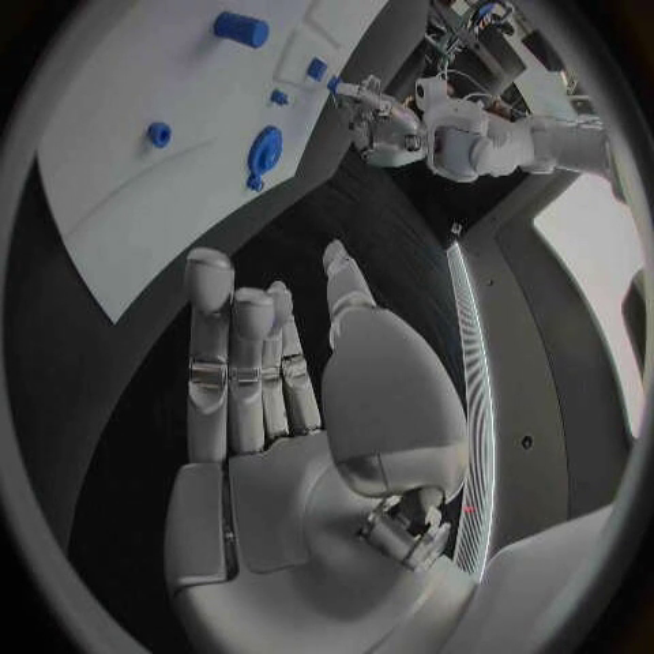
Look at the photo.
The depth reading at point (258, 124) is 0.17m.
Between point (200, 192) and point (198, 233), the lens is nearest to point (200, 192).
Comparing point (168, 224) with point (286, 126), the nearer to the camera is point (168, 224).
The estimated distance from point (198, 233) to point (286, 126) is 0.18m.
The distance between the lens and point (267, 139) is 0.19m.
